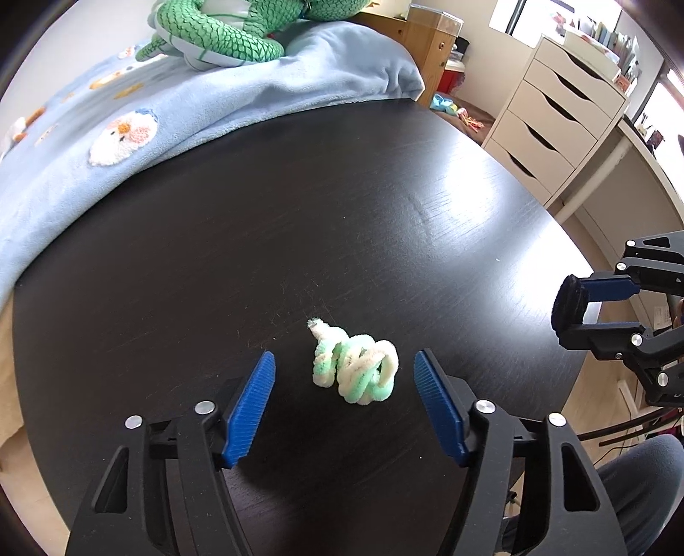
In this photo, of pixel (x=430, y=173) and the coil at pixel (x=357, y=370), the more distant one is pixel (x=430, y=173).
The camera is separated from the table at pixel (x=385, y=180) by 20.9cm.
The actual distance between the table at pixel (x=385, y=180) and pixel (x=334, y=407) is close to 18.0cm.
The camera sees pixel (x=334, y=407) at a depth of 12.7cm.
